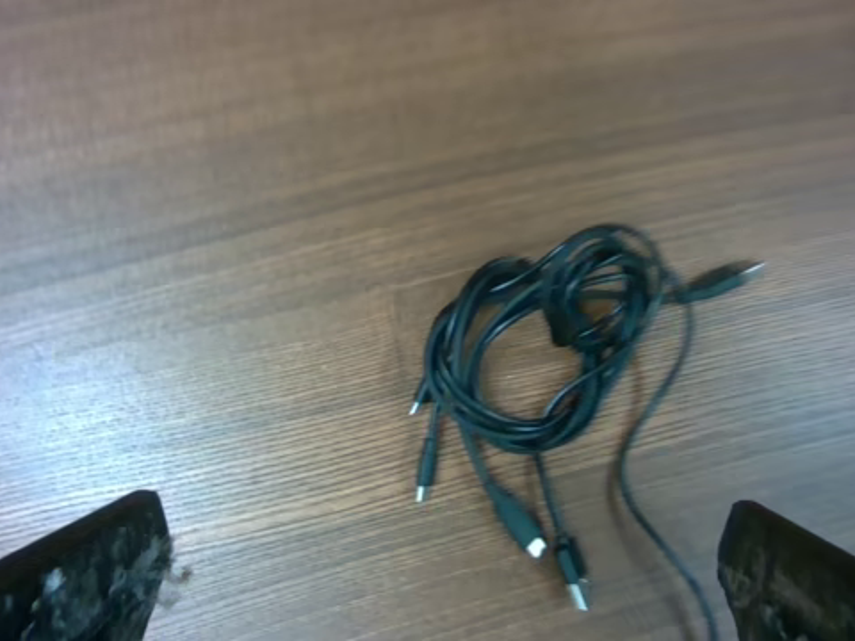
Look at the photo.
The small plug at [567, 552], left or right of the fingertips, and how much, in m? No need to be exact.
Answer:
right: 0.05 meters
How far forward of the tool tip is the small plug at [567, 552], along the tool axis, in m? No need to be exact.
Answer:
0.12 meters
